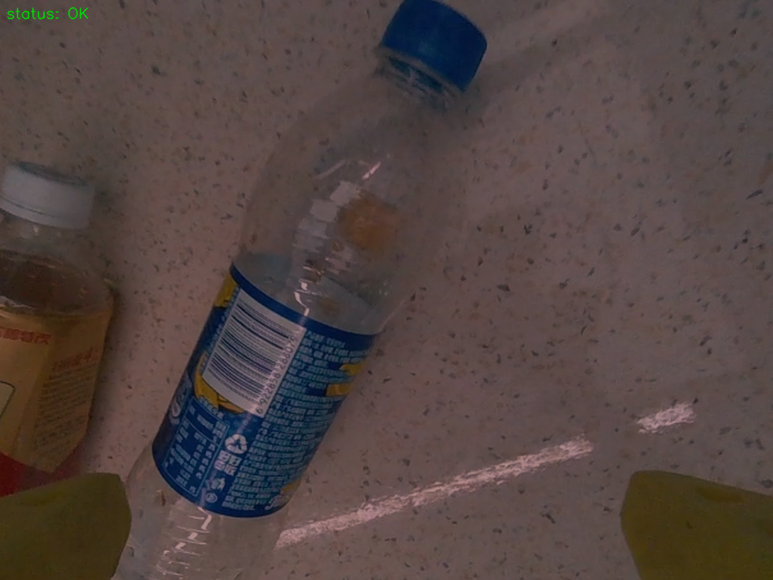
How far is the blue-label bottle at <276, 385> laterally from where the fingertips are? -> left 1.1 inches
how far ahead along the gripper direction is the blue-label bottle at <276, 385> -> ~2.3 inches
